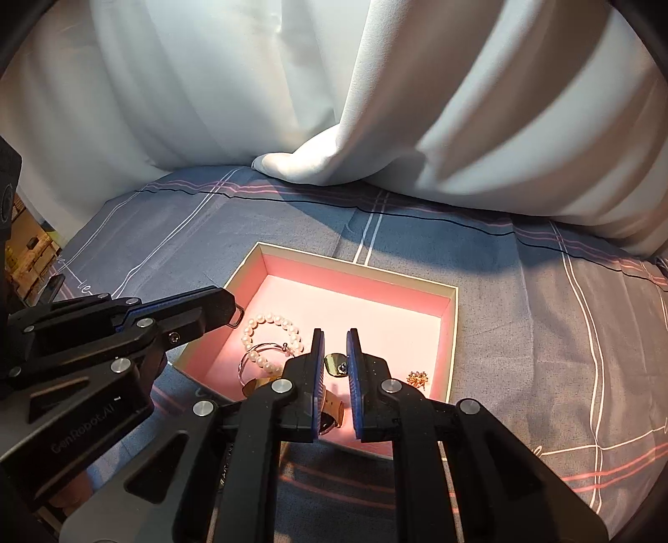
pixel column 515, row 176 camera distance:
21.9 cm
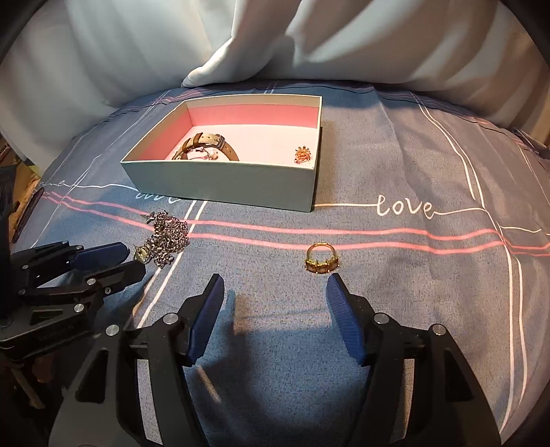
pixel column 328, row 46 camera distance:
24.5 cm
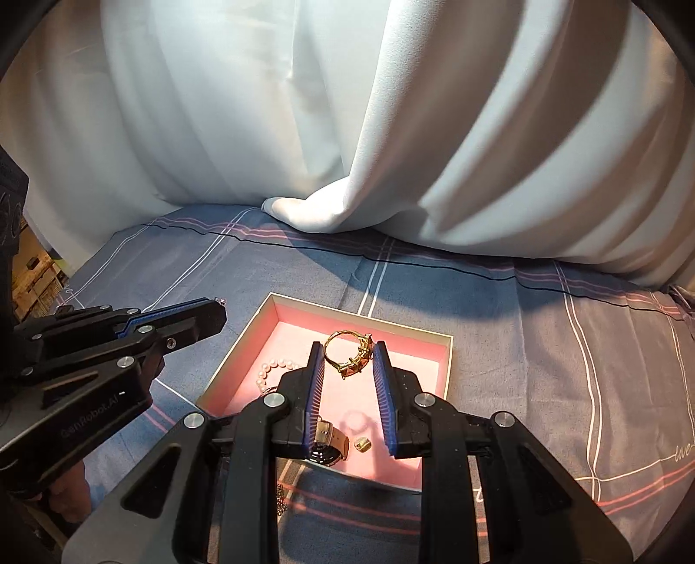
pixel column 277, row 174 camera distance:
42.8 cm
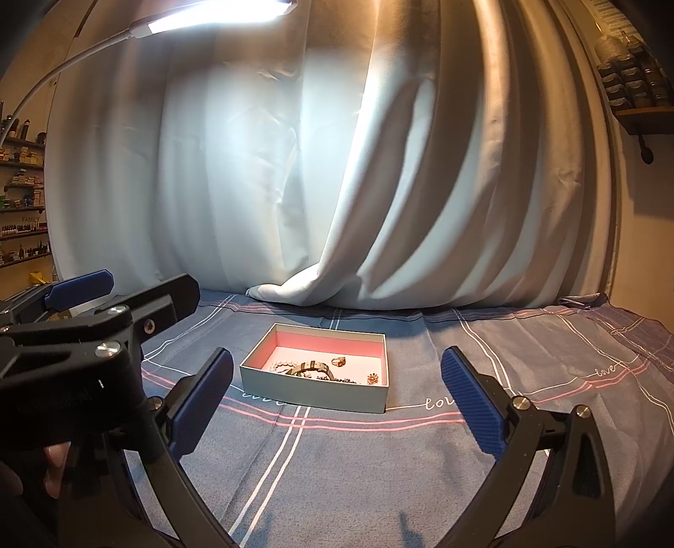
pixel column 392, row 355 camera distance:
44.3 cm
